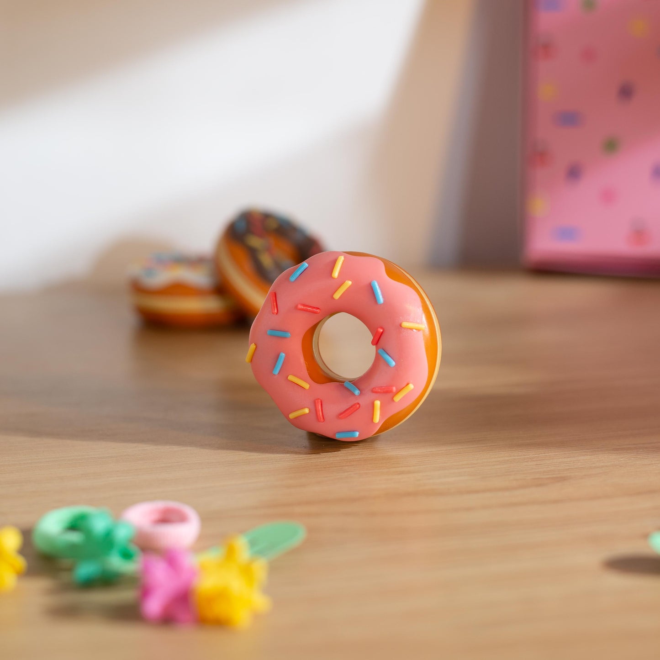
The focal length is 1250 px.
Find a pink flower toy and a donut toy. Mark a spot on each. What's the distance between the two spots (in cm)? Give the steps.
Pink flower toy: pixel (168, 587), depth ≈ 25.4 cm
Donut toy: pixel (389, 340), depth ≈ 33.0 cm
Difference in the image plane ≈ 6.9 cm
Depth difference = 33.0 - 25.4 = 7.6 cm
Distance = √(difference in the image plane² + depth difference²) = √(6.9² + 7.6²) = 10.3 cm
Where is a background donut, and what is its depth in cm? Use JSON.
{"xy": [180, 292], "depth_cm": 52.2}
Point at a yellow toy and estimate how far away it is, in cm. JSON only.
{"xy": [231, 586], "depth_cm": 25.1}
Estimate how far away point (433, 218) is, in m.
0.716
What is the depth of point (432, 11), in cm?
67.7
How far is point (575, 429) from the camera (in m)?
0.359
